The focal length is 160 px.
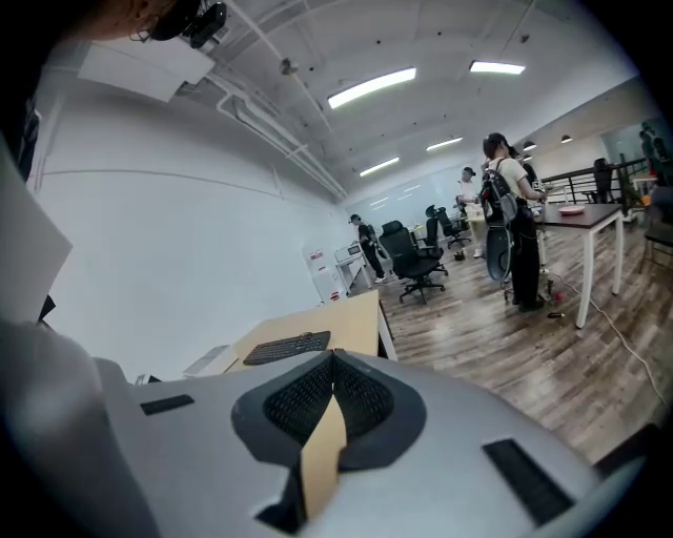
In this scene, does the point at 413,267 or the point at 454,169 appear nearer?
the point at 413,267

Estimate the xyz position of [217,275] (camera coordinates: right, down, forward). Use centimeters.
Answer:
(-86.4, 3.6, 99.8)

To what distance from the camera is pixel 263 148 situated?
210.3 cm

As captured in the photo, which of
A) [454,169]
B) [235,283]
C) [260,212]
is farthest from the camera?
[454,169]

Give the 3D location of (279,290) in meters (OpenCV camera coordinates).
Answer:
(-0.590, 0.203, 1.583)

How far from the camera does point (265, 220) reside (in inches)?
67.76

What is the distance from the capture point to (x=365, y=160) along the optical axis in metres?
4.36

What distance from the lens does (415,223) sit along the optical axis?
14.708ft

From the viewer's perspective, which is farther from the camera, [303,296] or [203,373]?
[303,296]

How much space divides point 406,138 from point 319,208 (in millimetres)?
3588

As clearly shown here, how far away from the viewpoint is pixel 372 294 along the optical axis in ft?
2.95

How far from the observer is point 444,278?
2.23 m

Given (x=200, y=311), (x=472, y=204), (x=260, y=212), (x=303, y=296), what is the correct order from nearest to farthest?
(x=200, y=311)
(x=260, y=212)
(x=303, y=296)
(x=472, y=204)

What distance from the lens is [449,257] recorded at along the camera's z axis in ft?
9.55

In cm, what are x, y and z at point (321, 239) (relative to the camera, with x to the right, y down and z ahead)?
(-30.6, -64.0, 315.2)

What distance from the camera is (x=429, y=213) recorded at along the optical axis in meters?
2.12

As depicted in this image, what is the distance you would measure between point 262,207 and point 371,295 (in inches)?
64.09

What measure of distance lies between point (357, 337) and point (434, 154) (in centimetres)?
577.7

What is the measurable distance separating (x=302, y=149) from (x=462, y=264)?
3269mm

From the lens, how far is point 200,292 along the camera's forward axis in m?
0.84

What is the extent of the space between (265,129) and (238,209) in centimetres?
106.3

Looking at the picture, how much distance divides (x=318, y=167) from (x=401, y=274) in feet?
8.84

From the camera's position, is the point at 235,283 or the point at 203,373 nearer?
the point at 203,373
